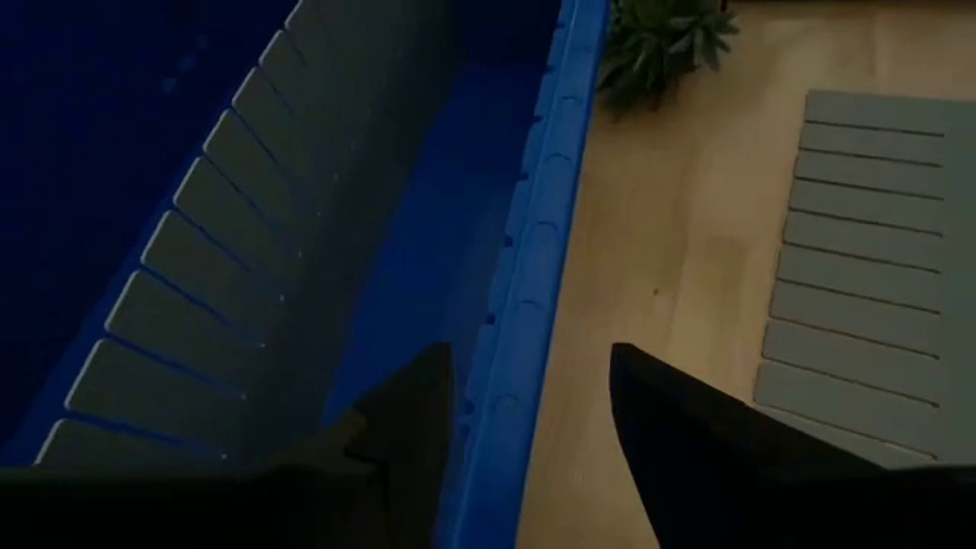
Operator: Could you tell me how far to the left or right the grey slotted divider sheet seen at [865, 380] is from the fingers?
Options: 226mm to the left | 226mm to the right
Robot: 226mm to the right
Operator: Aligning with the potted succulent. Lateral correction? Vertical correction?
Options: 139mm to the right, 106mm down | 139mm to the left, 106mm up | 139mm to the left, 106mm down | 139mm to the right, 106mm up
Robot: 139mm to the right, 106mm up
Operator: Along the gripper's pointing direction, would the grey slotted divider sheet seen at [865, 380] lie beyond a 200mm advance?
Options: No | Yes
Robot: No
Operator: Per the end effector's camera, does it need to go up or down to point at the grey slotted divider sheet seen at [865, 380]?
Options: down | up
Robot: down
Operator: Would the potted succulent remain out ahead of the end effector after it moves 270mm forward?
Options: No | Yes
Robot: Yes
